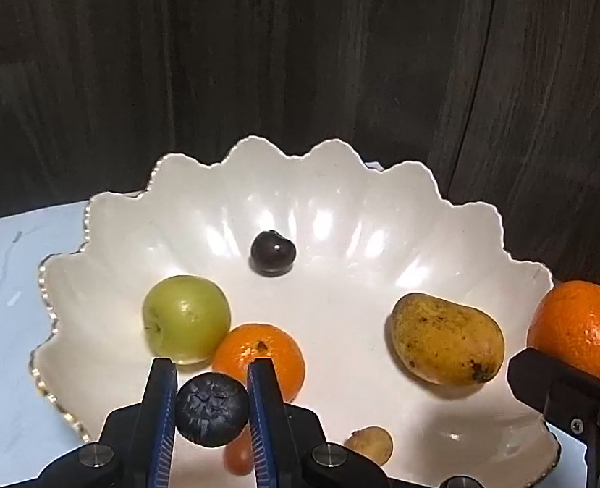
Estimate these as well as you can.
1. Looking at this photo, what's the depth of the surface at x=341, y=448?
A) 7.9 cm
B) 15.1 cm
A) 7.9 cm
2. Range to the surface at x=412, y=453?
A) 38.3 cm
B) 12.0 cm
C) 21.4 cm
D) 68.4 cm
C) 21.4 cm
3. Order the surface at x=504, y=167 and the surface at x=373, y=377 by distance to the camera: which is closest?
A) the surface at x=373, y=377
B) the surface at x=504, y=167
A) the surface at x=373, y=377
